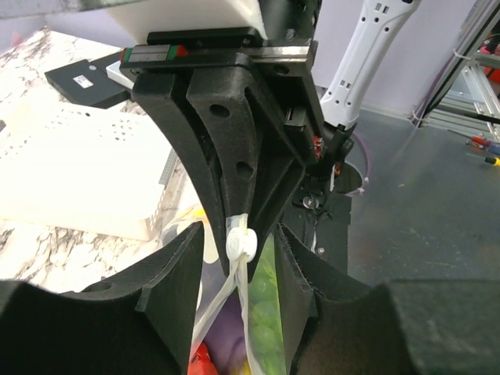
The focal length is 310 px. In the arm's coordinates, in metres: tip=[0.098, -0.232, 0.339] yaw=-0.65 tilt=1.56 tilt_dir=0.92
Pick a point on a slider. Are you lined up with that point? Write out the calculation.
Slider: at (241, 244)
Where the gripper would land, going straight down: (237, 240)
Error right in the picture ≈ 0.003 m
Error up in the picture ≈ -0.002 m
Picture right, in the arm's axes = (cos(yaw), sin(yaw)) = (cos(-0.65), sin(-0.65)) = (0.796, -0.605)
Picture up, in the arm's axes = (-sin(yaw), cos(yaw)) = (0.605, 0.796)
Move = error right × picture right + error up × picture up = 0.003 × (0.796, -0.605) + (-0.002) × (0.605, 0.796) = (0.001, -0.003) m
Target = tip + move = (0.098, -0.232) + (0.001, -0.003) = (0.099, -0.235) m
Distance to move = √(0.001² + (-0.003)²) = 0.003 m
Lined up (within 0.02 m)? 0.003 < 0.02, so yes
